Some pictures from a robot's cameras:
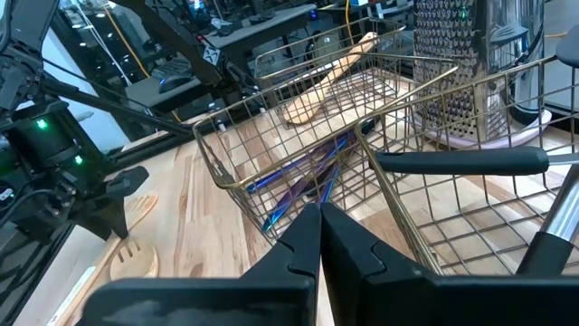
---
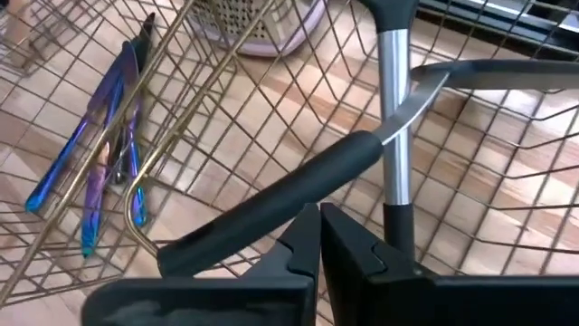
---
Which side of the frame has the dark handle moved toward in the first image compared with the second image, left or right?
right

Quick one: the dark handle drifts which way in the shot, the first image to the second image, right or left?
left

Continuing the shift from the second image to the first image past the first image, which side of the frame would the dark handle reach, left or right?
right

